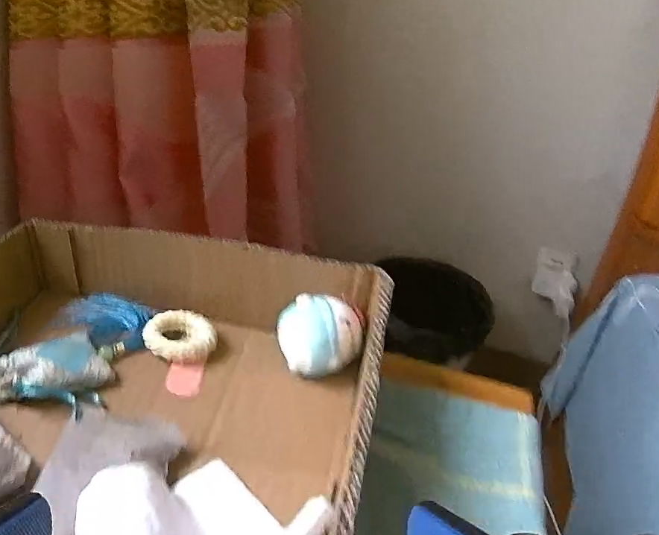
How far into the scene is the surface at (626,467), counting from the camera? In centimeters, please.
~65.9 cm

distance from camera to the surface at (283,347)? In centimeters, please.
~32.9 cm

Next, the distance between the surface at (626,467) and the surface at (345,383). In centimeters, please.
~55.6 cm

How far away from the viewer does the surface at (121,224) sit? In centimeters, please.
~65.9 cm

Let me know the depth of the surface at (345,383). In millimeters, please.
~337 mm

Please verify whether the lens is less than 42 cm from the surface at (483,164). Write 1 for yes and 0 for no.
0

